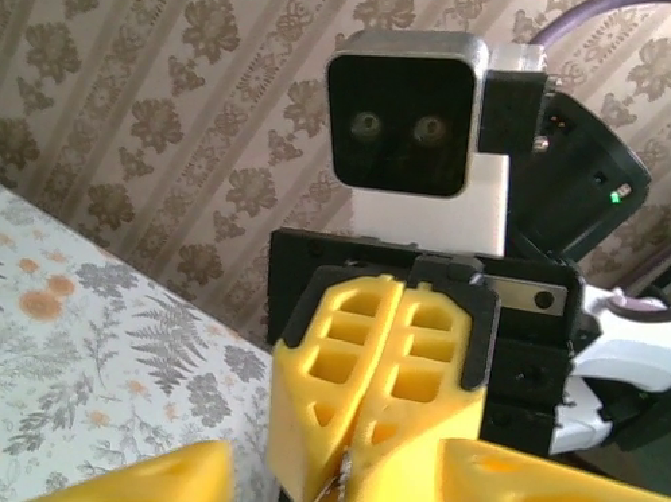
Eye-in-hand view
Prompt: Pixel (640,100) or pixel (173,246), which one's closer?
Response: pixel (640,100)

Prompt: How far from the camera would you say pixel (84,260) is, in centimeters?
Response: 61.4 centimeters

Prompt: What depth would a depth sensor at the camera report for pixel (253,237), in centimeters?
Response: 70.5 centimeters

Prompt: dist pixel (253,237) to pixel (268,489), in centimeters?
Response: 31.5 centimeters

Prompt: What depth does the camera see pixel (302,346) at, in centimeters?
Response: 12.9 centimeters

